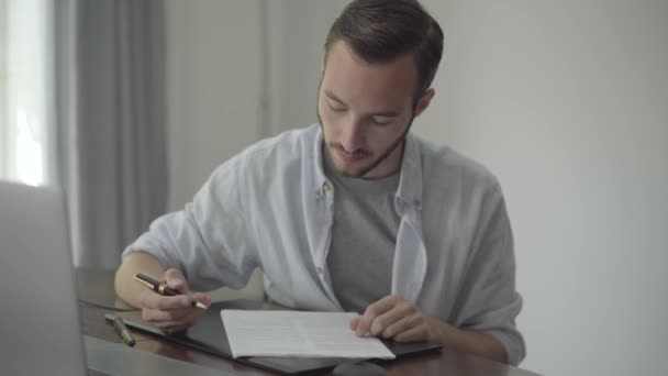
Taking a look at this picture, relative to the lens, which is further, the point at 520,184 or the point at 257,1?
the point at 257,1

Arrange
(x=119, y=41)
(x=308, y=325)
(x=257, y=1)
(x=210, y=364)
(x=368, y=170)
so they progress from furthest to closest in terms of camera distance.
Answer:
(x=257, y=1)
(x=119, y=41)
(x=368, y=170)
(x=308, y=325)
(x=210, y=364)

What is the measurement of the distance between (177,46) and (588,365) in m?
2.44

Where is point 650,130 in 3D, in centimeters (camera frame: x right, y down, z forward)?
(109, -20, 249)

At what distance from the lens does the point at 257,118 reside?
13.5 feet

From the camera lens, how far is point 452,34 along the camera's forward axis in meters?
3.17

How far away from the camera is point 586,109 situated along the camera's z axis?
8.79 feet

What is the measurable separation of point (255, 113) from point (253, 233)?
249cm

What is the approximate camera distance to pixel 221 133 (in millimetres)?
3943

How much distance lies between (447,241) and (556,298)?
4.72 ft

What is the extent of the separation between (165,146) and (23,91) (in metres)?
0.70

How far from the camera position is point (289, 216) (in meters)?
1.62

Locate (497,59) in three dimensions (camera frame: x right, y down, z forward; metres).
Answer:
(0.68, -0.53, 3.00)

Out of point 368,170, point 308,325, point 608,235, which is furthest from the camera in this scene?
point 608,235

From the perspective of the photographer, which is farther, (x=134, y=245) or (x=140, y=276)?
(x=134, y=245)

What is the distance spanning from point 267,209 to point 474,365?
2.35 ft

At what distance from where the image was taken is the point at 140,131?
3369 millimetres

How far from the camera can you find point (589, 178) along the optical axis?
2676mm

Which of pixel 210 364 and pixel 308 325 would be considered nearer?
pixel 210 364

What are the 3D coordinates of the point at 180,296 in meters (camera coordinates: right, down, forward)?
(-0.25, 0.18, 1.18)

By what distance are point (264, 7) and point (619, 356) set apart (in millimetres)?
2620

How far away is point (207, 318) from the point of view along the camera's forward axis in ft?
4.15

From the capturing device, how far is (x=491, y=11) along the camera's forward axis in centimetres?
302
